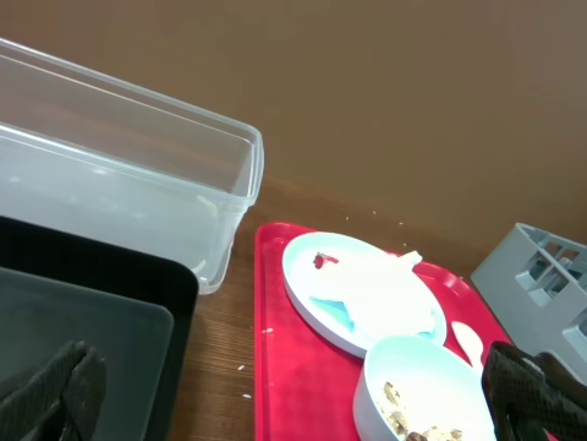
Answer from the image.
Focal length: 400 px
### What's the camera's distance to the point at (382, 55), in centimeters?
54.8 cm.

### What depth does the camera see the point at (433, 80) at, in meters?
0.571 m.

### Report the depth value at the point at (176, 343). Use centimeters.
28.6 cm.

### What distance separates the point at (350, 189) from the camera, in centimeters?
65.0 cm.

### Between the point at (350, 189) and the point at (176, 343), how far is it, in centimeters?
42.9 cm.

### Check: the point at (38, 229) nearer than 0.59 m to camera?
Yes.

